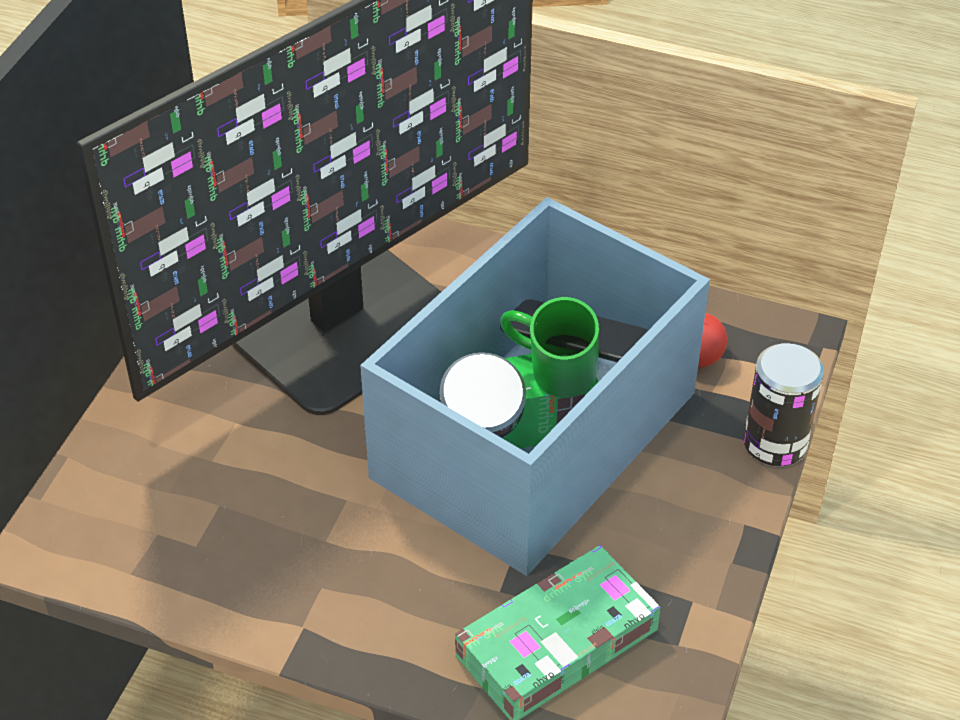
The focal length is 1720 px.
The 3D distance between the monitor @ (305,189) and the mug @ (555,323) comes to 0.28 m.
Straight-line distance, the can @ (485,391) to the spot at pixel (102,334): 0.52 m.
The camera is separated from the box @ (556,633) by 1.58 m.
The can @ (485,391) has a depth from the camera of 1.68 m.
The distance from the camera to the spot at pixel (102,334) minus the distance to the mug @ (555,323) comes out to 0.26 m.
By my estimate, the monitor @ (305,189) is 1.70 m from the camera.
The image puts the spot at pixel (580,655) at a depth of 1.56 m.
